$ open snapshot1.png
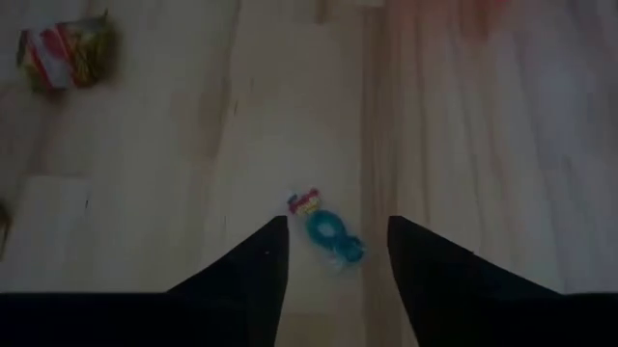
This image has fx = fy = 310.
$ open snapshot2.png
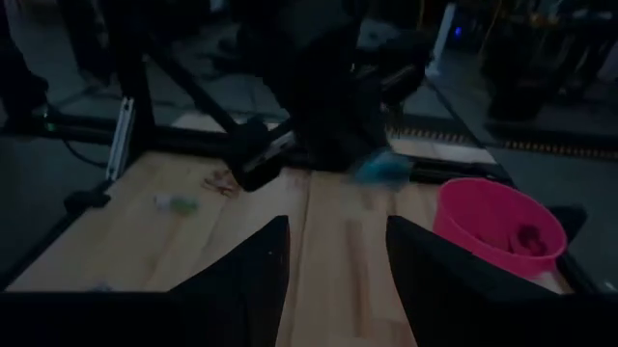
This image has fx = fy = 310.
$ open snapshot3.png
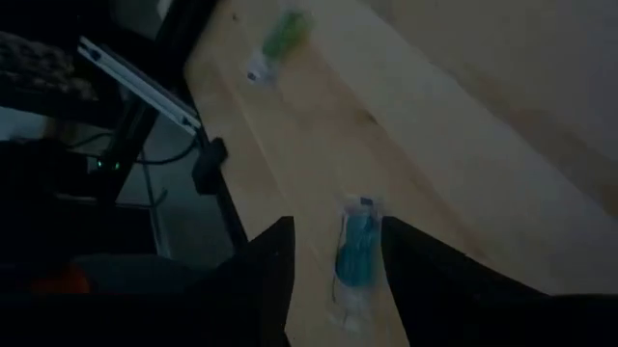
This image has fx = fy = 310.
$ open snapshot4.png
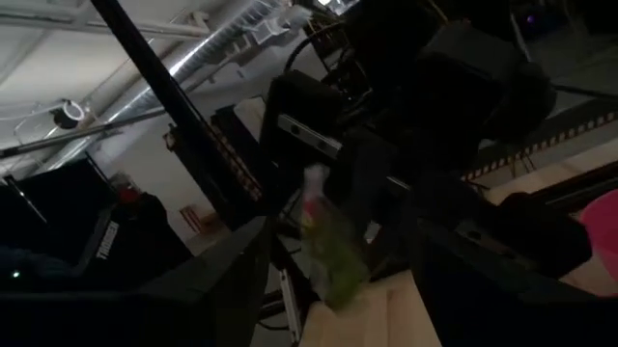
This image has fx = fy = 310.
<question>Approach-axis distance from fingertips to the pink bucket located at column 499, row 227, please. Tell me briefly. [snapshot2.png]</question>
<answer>Close to 11.6 inches.</answer>
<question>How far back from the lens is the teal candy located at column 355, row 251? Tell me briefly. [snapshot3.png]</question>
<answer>Close to 7.3 inches.</answer>
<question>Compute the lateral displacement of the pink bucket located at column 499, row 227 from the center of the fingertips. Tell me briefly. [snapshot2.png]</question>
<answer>Roughly 10.1 inches to the right.</answer>
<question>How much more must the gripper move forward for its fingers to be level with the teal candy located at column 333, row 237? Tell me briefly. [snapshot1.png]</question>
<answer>The teal candy located at column 333, row 237: 3.6 inches.</answer>
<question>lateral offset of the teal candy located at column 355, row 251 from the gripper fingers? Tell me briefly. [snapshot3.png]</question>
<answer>Probably 0.6 inches to the right.</answer>
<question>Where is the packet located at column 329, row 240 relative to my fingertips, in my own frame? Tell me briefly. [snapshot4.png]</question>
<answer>Go 0.2 inches to the left, 0.5 inches down and 0.4 inches forward.</answer>
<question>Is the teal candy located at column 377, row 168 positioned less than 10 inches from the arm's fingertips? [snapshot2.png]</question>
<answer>yep</answer>
